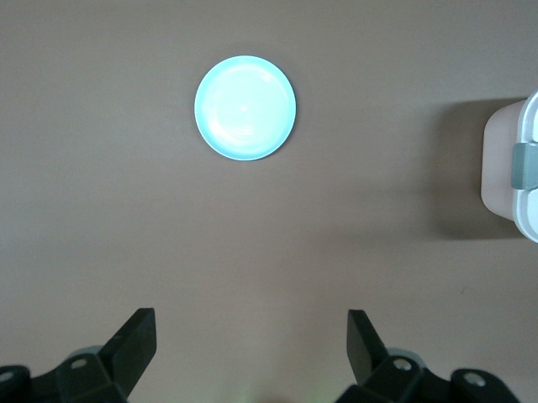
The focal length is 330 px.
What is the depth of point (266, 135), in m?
0.61
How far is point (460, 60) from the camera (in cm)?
57.1
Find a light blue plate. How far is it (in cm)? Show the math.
Pixel: (245, 107)
Endpoints: (208, 71), (281, 144)
Apparent size = √((281 − 208)² + (144 − 71)²) = 103 px
Actual size ≈ 18.5 cm
Depth = focal length × actual size / apparent size = 330 × 18.5 / 103 = 59.3 cm
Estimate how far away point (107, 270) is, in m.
0.67
